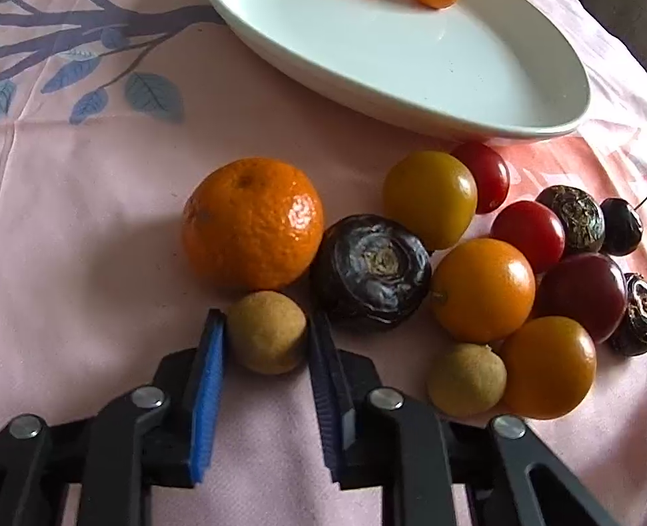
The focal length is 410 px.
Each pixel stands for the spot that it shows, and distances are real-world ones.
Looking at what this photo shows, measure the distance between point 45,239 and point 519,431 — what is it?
157mm

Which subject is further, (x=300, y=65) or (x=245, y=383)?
(x=300, y=65)

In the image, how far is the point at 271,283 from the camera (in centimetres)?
11.6

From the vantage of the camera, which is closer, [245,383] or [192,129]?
[245,383]

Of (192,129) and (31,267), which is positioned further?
(192,129)

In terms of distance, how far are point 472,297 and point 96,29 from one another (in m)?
0.24

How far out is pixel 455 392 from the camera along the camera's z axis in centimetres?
11.8

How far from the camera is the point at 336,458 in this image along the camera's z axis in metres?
0.07

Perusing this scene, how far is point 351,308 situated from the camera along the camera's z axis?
0.12 m

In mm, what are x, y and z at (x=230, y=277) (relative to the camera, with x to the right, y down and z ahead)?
(-26, 4, 113)

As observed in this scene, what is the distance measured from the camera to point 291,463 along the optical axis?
0.11 meters

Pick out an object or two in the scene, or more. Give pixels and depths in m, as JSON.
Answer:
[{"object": "big orange mandarin", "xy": [252, 222], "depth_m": 0.111}, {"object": "small tan longan", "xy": [266, 342], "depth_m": 0.110}]

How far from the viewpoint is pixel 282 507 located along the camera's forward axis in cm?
10.4

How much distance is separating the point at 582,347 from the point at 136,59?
0.24 metres

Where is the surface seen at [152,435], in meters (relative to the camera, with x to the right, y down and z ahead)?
(-0.033, 0.036, 0.073)

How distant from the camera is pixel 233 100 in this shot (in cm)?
17.6

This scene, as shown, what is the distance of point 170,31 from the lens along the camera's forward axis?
0.19 m

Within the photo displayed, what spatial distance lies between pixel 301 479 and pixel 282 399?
0.086 feet
